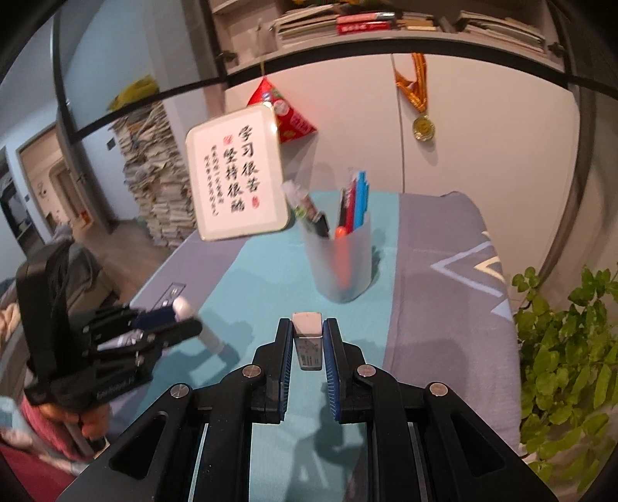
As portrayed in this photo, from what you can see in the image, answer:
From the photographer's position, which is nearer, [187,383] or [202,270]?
[187,383]

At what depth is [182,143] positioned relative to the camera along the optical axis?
710mm

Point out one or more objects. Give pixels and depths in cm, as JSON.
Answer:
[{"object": "cup", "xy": [340, 258], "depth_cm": 23.2}, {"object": "dispenser", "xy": [181, 306], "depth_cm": 18.3}, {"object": "printed sleeve", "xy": [308, 340], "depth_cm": 12.1}]

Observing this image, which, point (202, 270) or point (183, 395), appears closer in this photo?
point (183, 395)

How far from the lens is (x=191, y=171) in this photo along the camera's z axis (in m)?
0.41

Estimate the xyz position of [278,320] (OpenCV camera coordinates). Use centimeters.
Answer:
(-3.4, 6.8, 27.6)

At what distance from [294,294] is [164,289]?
240mm

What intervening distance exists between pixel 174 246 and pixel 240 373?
5.394ft

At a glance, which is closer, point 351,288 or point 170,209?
point 351,288

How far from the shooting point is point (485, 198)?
0.50 m

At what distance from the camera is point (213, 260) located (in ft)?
1.30

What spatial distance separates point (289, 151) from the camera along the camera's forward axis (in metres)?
0.67

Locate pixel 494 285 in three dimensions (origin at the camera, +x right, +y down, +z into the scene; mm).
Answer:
(239, 28, 234)

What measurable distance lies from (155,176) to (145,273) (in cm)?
70.3

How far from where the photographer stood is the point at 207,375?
0.23 metres

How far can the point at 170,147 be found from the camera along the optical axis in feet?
2.85

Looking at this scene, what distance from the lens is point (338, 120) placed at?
547 mm

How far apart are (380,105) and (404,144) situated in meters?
0.12
